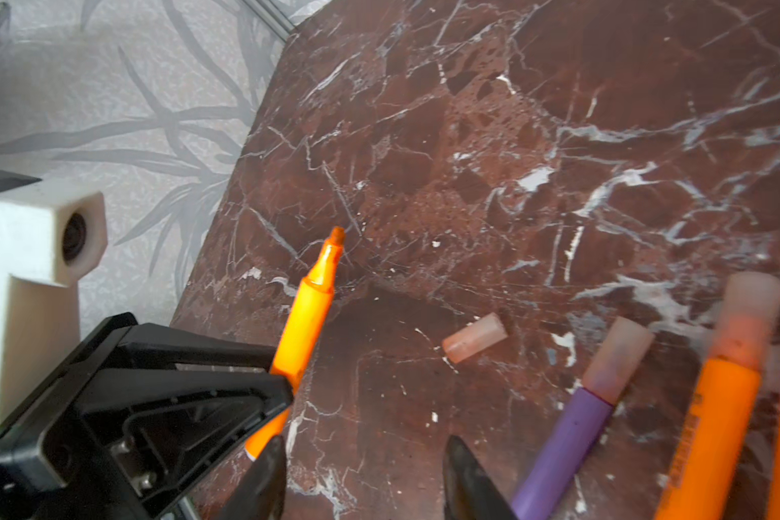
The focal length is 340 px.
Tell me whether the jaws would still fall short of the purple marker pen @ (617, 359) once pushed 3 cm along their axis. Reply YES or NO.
YES

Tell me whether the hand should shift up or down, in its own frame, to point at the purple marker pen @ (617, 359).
You'd move down.

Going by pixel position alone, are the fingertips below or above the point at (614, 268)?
The fingertips appear below the point at (614, 268) in the image.

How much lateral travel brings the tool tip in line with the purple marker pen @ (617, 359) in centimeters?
Looks like 12.0 cm to the right.

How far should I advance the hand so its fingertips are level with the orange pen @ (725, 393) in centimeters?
Close to 3.1 cm.

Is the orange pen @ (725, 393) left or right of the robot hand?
Right, judging by the image.

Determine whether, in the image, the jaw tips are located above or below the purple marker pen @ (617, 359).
In the image, the jaw tips are below the purple marker pen @ (617, 359).

